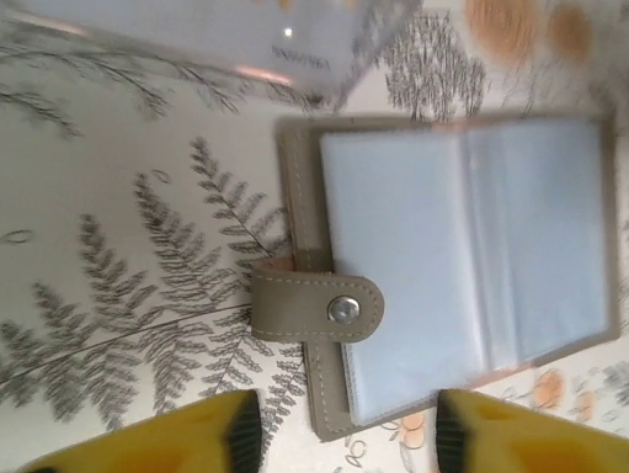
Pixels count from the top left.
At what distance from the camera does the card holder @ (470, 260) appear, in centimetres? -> Around 17.5 centimetres.
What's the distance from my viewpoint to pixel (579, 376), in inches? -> Maybe 8.4 inches.
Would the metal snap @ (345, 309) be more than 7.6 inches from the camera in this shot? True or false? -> false
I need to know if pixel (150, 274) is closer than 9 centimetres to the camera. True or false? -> false
